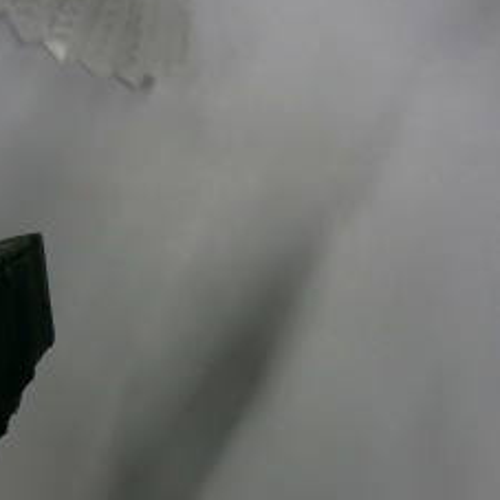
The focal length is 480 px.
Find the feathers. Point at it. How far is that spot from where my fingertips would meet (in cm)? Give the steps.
Where the fingertips would meet: pixel (281, 267), depth: about 11.4 cm
Feathers: pixel (91, 9), depth: about 15.2 cm
Ahead = object depth - fingertip depth = 15.2 - 11.4 = 3.8 cm
Right of the fingertips: about -5.7 cm
Down from the fingertips: about -8.0 cm
Distance = sqrt(ahead^2 + right^2 + down^2) = sqrt(3.8^2 + (-5.7)^2 + (-8.0)^2) = 10.5 cm
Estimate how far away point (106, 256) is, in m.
0.154
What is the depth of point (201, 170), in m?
0.157
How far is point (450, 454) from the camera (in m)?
0.168
